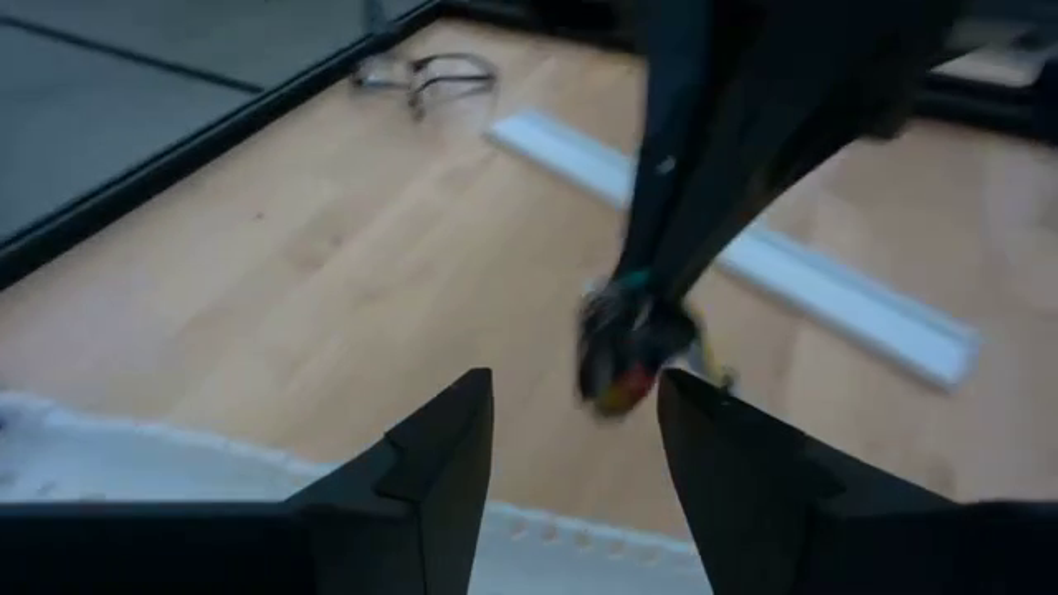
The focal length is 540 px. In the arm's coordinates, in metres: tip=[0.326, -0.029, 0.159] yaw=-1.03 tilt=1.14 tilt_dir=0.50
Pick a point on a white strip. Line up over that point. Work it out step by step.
White strip: pixel (910, 331)
Spot straight below the gripper: below the picture
Error right in the picture ≈ 0.242 m
Error up in the picture ≈ 0.162 m
Picture right, in the arm's axes = (cos(yaw), sin(yaw)) = (cos(-1.03), sin(-1.03)) = (0.515, -0.857)
Picture up, in the arm's axes = (-sin(yaw), cos(yaw)) = (0.857, 0.515)
Move = error right · picture right + error up · picture up = 0.242 · (0.515, -0.857) + 0.162 · (0.857, 0.515) = (0.263, -0.124) m
Goal = tip + move = (0.326, -0.029) + (0.263, -0.124) = (0.589, -0.153) m
Length of the move = √(0.263² + (-0.124)²) = 0.291 m
Lined up to begin with (within 0.02 m)? 0.291 ≥ 0.02, so no
